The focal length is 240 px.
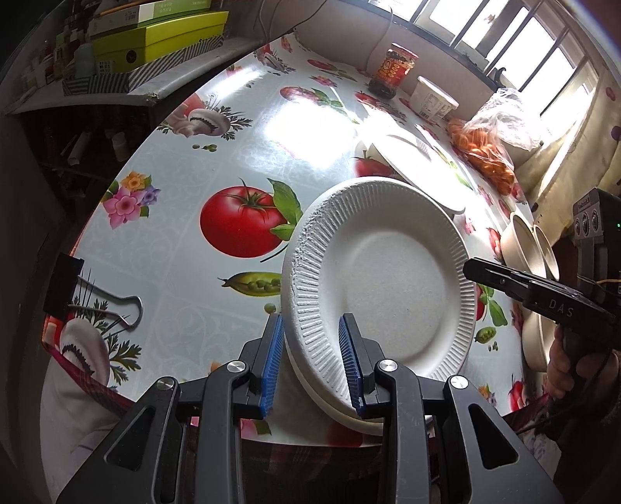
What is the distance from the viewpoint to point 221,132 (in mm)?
217

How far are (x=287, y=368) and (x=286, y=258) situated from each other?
0.07 m

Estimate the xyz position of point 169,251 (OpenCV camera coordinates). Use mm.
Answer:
(-100, -7, 150)

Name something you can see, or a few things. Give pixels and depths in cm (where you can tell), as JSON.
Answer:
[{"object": "white ribbed paper plate", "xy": [388, 279], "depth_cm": 16.3}, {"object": "binder clip", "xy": [78, 291]}]

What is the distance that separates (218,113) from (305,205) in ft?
0.54

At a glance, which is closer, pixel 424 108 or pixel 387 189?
pixel 387 189

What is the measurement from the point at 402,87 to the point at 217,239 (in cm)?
71.2

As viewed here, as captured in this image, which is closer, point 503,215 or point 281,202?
point 281,202

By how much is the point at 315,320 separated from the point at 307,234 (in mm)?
49

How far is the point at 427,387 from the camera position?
69 mm

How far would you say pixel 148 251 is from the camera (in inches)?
5.68

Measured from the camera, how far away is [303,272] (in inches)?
5.24

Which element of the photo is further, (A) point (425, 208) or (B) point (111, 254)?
(A) point (425, 208)

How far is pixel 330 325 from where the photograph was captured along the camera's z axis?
0.14m

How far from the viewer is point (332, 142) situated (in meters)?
0.26

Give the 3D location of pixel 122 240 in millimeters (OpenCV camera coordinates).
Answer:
(-140, -15, 139)

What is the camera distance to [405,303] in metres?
0.16

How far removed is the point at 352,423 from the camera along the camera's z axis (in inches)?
4.62
